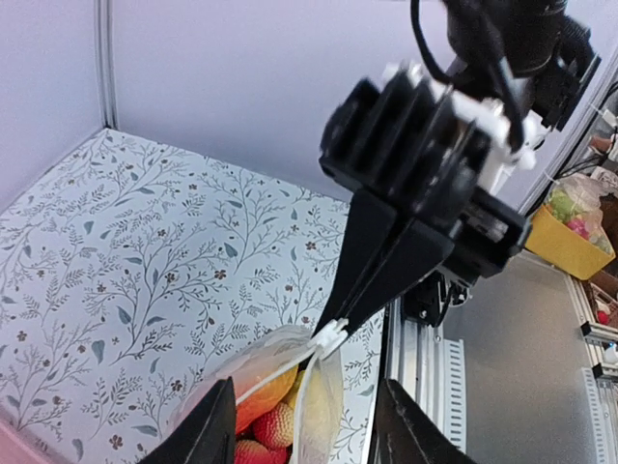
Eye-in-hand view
point (383, 14) depth from viewpoint: 47 centimetres.
point (558, 48) → point (100, 380) length: 52 centimetres.
depth reading for point (124, 138): 66 centimetres.
range point (50, 404) to point (361, 407): 39 centimetres.
